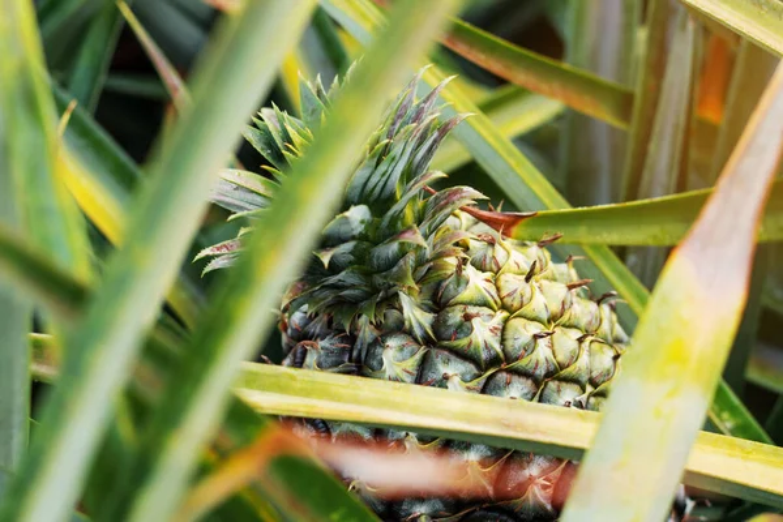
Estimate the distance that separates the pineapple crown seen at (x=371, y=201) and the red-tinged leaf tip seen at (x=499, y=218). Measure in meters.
Estimated: 0.051 meters.

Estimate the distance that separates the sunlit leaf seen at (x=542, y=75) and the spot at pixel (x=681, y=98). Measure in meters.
Estimated: 0.066 meters.

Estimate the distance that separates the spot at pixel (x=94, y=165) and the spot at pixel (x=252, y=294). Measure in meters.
Estimated: 0.304 meters.

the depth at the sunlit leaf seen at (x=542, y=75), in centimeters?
I'd say 55.5 centimeters.

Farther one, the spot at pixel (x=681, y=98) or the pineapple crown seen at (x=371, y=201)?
It would be the spot at pixel (x=681, y=98).

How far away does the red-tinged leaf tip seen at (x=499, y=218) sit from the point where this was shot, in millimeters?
464 millimeters.

